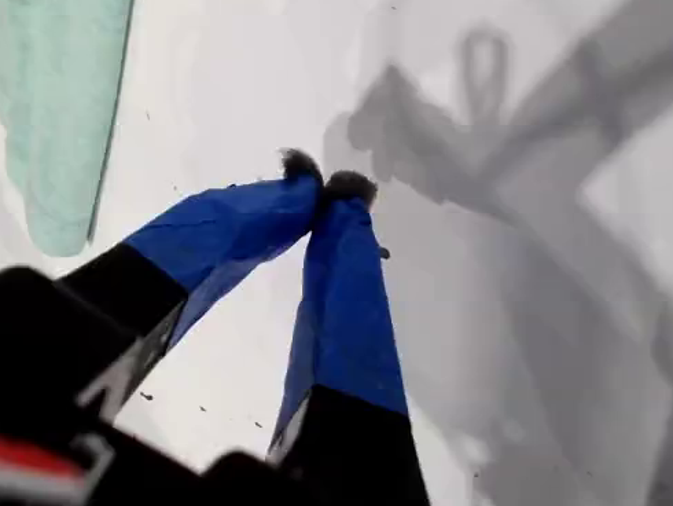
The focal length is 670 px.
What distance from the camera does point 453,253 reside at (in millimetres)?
175

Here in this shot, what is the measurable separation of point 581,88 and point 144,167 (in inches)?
6.92

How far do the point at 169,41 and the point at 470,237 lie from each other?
129 mm

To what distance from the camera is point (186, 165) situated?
24.4 centimetres

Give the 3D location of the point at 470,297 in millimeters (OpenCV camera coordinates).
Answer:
(35, 12, 176)

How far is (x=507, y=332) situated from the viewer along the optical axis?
0.564 ft

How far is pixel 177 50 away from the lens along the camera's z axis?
228 millimetres

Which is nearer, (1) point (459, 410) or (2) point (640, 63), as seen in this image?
(2) point (640, 63)

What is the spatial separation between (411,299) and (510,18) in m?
0.078

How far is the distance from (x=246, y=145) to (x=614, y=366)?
127mm

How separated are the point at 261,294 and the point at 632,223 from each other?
0.412 ft

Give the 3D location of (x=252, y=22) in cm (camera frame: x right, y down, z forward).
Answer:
(-2.5, -6.8, 20.0)

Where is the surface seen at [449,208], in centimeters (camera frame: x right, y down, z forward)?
(2.9, -1.1, 17.2)

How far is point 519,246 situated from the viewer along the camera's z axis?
0.532ft

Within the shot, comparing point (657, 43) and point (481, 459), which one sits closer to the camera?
point (657, 43)

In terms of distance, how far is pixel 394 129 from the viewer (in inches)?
6.93

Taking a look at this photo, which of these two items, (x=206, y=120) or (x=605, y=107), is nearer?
(x=605, y=107)

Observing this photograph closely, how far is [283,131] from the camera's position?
0.668 ft

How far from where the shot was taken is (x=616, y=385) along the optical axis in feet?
0.511

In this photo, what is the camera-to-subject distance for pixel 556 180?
0.151 metres
